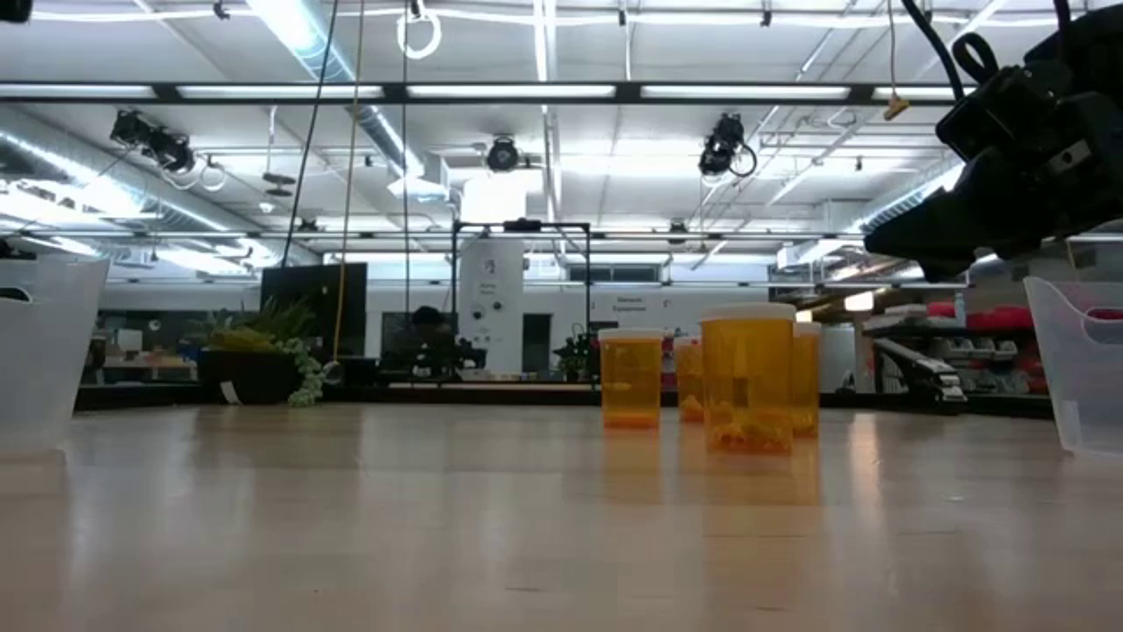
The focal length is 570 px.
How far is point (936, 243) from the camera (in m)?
0.362
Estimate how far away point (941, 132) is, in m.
0.415
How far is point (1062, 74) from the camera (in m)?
0.351
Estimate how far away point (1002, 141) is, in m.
0.377
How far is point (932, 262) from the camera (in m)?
0.398
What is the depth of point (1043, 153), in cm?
35.6
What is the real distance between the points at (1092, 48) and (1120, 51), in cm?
1.4
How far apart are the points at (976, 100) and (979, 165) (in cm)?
5.2
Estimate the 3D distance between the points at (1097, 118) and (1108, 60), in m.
0.119
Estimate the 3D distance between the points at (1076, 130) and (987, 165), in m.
0.055
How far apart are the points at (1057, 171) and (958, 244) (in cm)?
6.1
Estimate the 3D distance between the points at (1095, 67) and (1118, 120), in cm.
11.4
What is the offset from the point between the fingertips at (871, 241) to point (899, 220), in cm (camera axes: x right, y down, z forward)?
1.0, -1.2, -1.5
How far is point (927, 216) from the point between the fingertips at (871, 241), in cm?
3.5
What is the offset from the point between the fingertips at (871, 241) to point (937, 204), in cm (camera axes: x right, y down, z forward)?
3.0, -2.0, -2.2
